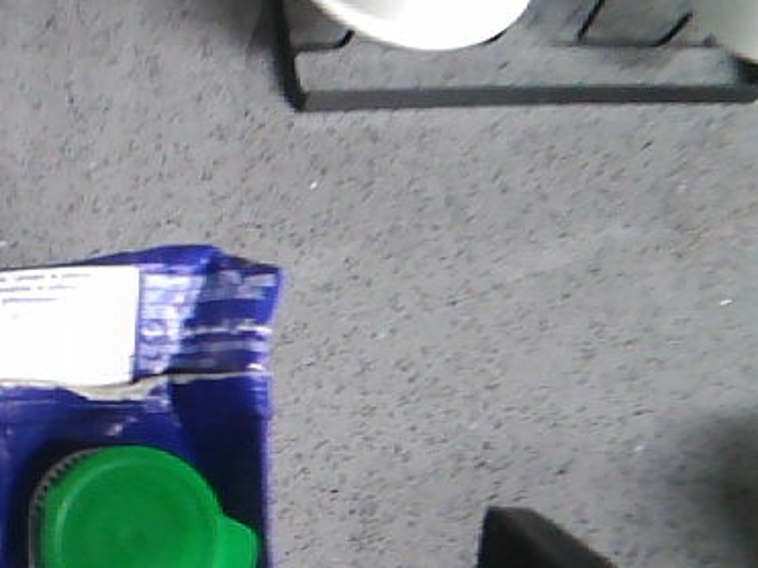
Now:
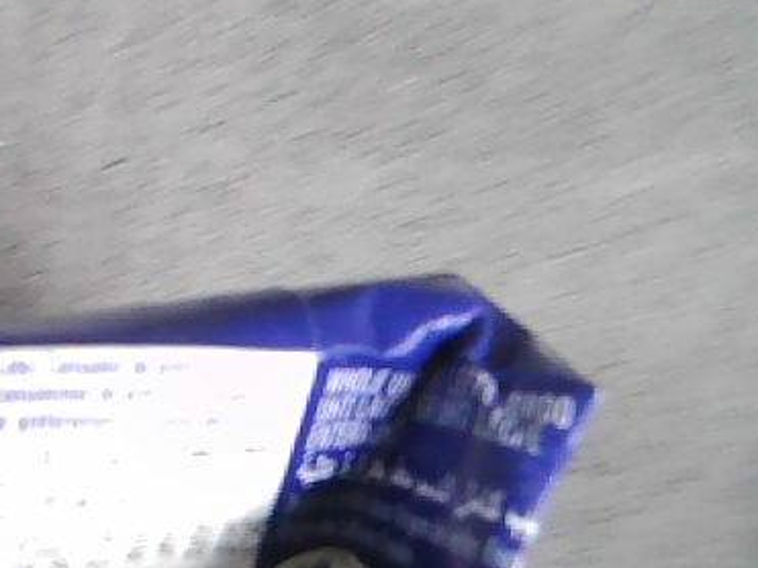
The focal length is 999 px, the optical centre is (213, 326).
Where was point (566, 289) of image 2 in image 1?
[447, 332]
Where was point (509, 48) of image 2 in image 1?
[392, 157]
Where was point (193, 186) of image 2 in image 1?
hidden
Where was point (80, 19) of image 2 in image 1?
[65, 151]
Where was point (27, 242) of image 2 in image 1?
hidden
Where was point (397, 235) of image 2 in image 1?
[312, 297]
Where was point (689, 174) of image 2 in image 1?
[539, 243]
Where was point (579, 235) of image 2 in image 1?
[454, 292]
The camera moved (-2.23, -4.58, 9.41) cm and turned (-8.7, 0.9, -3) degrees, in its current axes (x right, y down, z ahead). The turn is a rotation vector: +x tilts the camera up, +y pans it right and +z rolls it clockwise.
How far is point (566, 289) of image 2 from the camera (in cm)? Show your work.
Same point in image 1: (447, 332)
Lens distortion: small
With the camera's turn undone = (447, 332) rotated by (8.7, -0.9, 3) degrees = (436, 192)
Parallax in x = 436 − 566 = -130 px
Pixels from centre = 436 − 213 = 223 px
Depth = (focal length × move right − pixels from centre × move ahead) / parallax = (999 × (-2.23) − 223 × 9.41) / (-130) = (-2227.77 − 2098.43) / (-130) = -4326.2 / (-130) = 33.3 cm
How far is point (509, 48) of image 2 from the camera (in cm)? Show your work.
Same point in image 1: (392, 157)
Lens distortion: small
With the camera's turn undone = (392, 157) rotated by (8.7, -0.9, 3) degrees = (395, 6)
Parallax in x = 395 − 509 = -114 px
Pixels from centre = 395 − 213 = 182 px
Depth = (focal length × move right − pixels from centre × move ahead) / parallax = (999 × (-2.23) − 182 × 9.41) / (-114) = (-2227.77 − 1712.62) / (-114) = -3940.39 / (-114) = 34.6 cm
